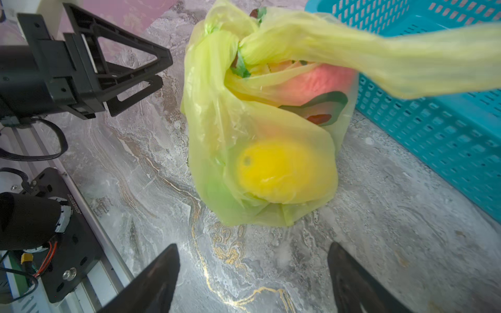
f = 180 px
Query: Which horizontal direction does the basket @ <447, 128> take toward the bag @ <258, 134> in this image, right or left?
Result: Left
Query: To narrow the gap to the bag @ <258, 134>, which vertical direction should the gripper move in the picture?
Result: Up
